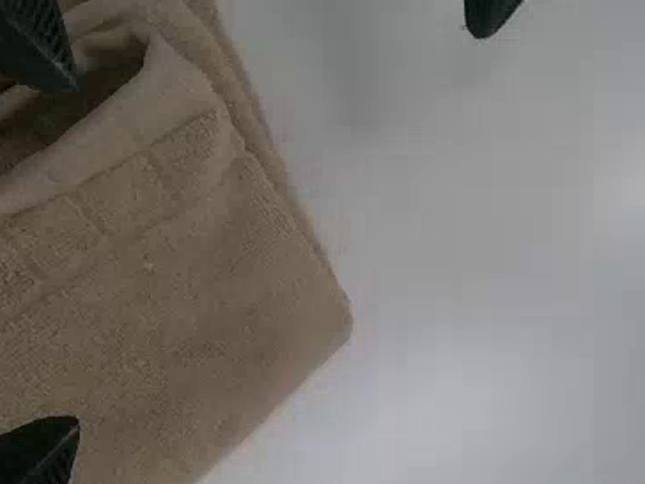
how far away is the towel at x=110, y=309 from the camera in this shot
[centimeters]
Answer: 27.8 centimeters.
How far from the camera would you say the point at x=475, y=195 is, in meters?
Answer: 0.427 meters.
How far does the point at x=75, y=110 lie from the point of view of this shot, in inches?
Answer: 10.6 inches.
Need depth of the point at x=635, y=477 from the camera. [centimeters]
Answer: 53.8 centimeters.
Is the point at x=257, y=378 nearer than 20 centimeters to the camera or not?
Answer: No.
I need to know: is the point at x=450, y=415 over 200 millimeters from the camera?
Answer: Yes.
